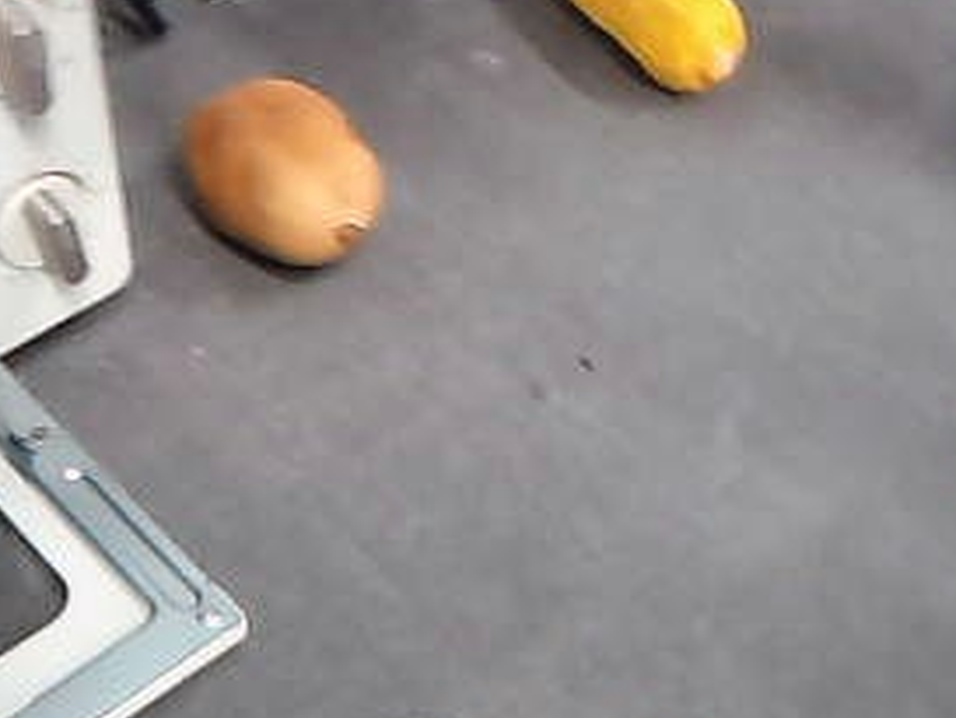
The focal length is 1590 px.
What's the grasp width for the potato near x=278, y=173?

8.5 cm.

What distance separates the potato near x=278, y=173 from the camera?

59.4 cm.

